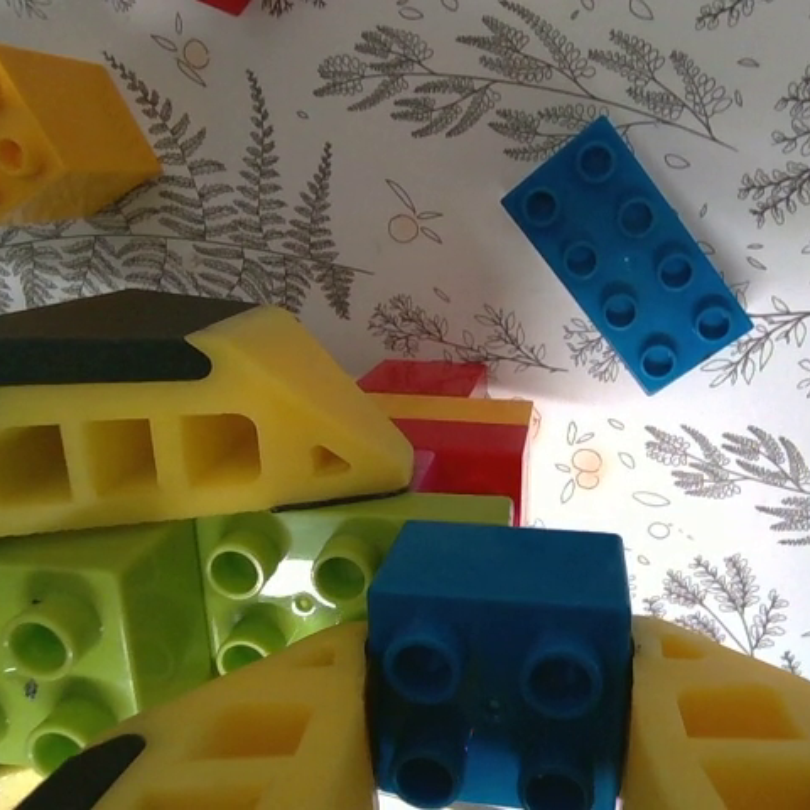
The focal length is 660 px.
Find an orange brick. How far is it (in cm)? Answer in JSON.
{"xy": [34, 127], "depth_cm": 15.4}
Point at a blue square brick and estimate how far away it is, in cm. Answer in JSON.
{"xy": [498, 633], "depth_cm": 7.6}
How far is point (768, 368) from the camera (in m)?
0.183
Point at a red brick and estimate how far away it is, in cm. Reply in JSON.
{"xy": [448, 431], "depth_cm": 13.4}
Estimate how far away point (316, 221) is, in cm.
19.0
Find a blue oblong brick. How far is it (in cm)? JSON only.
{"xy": [625, 253], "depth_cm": 16.1}
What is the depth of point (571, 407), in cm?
19.7
